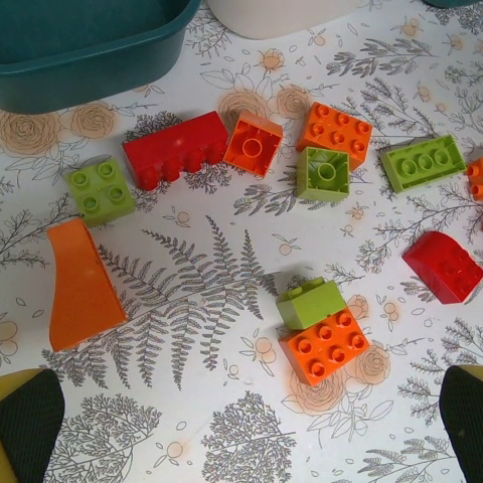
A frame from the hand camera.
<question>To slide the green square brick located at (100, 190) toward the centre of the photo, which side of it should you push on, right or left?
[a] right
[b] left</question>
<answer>b</answer>
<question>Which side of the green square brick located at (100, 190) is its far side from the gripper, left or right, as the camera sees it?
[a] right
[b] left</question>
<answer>b</answer>
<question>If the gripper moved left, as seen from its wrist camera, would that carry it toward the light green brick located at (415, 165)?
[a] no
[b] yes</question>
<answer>a</answer>
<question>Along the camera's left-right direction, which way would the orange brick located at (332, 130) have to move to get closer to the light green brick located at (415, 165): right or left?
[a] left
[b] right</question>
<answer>b</answer>
